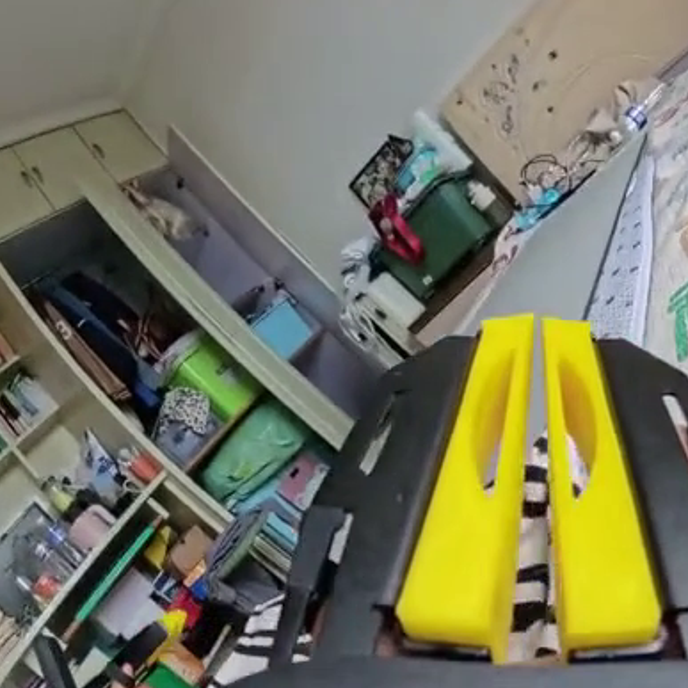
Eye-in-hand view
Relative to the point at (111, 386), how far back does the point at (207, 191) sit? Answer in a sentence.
That's about 0.83 meters.
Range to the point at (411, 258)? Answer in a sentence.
I'd estimate 2.48 meters.
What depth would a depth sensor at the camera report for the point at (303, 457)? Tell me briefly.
Roughly 3.04 meters.
